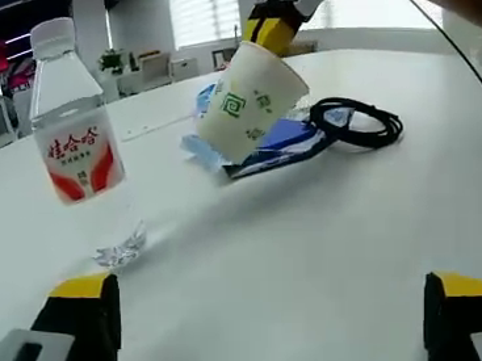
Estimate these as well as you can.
> Actual length of the paper cup, please.
A. 4 centimetres
B. 8 centimetres
B
> What is the direct line distance between the paper cup at column 259, row 88 and the bottle at column 68, row 117?
A. 13 centimetres
B. 6 centimetres
A
